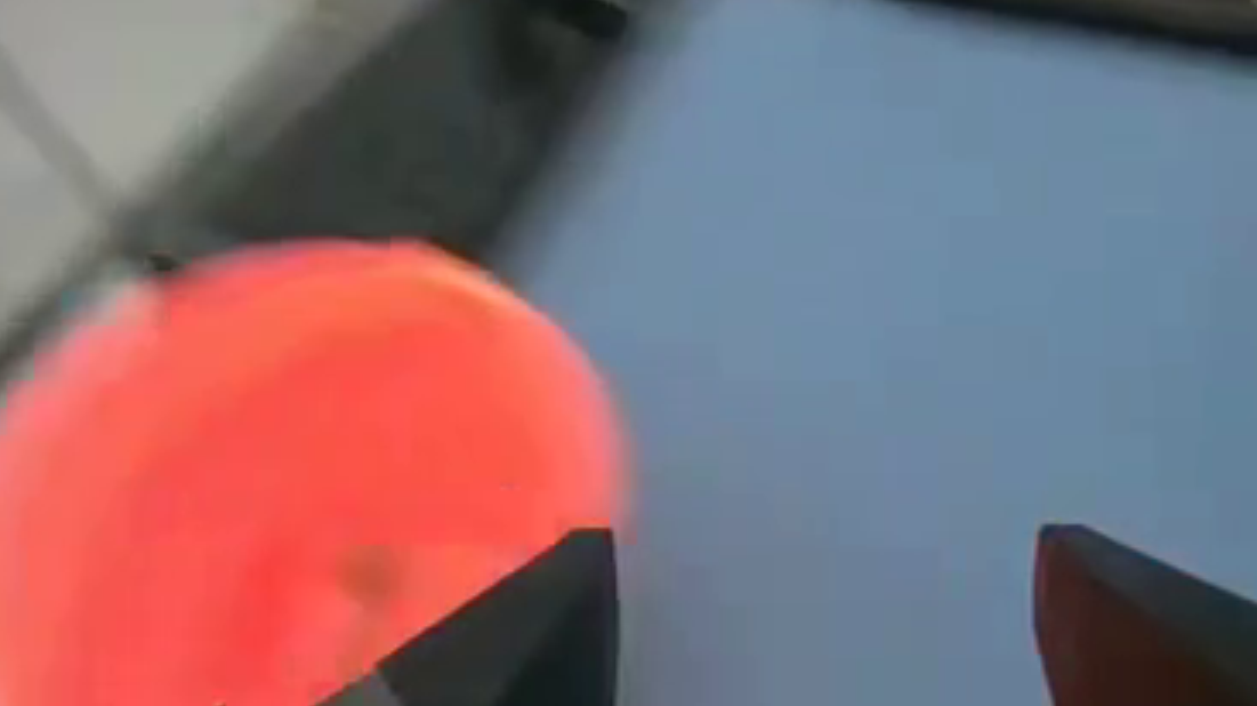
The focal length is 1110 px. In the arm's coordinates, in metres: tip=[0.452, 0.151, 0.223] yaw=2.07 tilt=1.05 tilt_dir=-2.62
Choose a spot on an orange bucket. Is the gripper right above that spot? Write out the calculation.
Orange bucket: pixel (275, 532)
Spot straight below the gripper: below the image
Gap right in the image ≈ -0.152 m
Gap up in the image ≈ 0.126 m
Image right, in the arm's axes = (cos(yaw), sin(yaw)) = (cos(2.07), sin(2.07)) = (-0.479, 0.878)
Image up, in the arm's axes = (-sin(yaw), cos(yaw)) = (-0.878, -0.479)
Move = gap right * image right + gap up * image up = -0.152 * (-0.479, 0.878) + 0.126 * (-0.878, -0.479) = (-0.038, -0.194) m
Target = tip + move = (0.452, 0.151) + (-0.038, -0.194) = (0.414, -0.043) m
Distance to move = sqrt((-0.038)^2 + (-0.194)^2) = 0.198 m
Lined up (within 0.02 m)? 0.198 >= 0.02, so no
